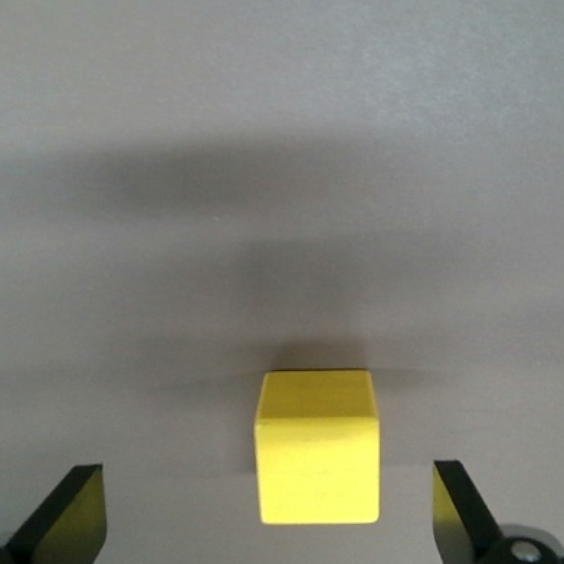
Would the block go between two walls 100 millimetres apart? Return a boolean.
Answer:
True
